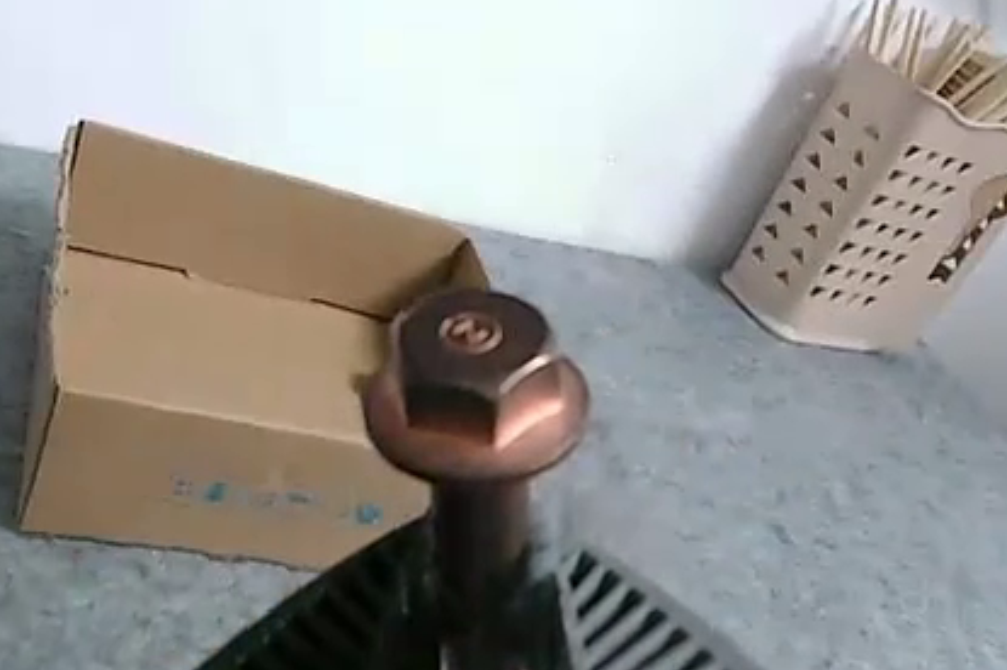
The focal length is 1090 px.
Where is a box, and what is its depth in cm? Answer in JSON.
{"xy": [219, 304], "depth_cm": 41.8}
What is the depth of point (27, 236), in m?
0.403
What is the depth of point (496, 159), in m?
0.555
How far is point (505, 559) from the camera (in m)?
0.113
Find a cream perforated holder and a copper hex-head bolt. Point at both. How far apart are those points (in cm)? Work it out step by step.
Cream perforated holder: pixel (899, 190), depth ≈ 57.4 cm
Copper hex-head bolt: pixel (474, 409), depth ≈ 10.0 cm
Difference across the image ≈ 22.6 cm
Depth difference = 57.4 − 10.0 = 47.4 cm
Straight-line distance = √(difference across the image² + depth difference²) = √(22.6² + 47.4²) = 52.5 cm
